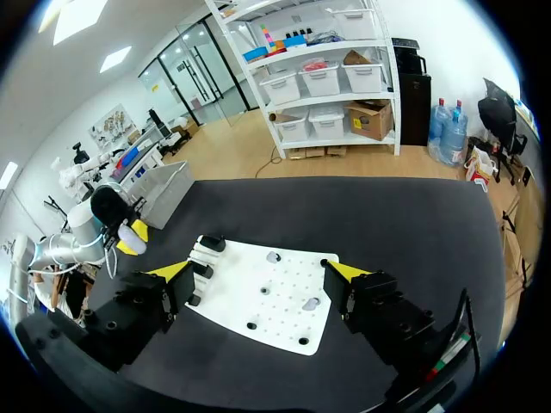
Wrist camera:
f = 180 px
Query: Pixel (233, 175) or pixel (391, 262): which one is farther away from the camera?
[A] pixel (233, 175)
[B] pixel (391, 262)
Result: [A]
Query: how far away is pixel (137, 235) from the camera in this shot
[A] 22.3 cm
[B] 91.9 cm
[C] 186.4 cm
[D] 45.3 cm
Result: [A]
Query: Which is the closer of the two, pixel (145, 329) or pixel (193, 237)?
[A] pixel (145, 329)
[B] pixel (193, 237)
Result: [A]
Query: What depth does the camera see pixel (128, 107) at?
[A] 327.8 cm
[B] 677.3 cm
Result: [A]
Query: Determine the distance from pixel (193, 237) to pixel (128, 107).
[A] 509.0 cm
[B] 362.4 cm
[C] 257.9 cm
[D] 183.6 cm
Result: [A]
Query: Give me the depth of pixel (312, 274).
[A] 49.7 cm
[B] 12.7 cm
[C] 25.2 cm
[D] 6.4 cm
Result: [C]
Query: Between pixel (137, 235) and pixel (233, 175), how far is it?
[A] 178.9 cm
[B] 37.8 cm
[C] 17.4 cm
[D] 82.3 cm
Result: [A]
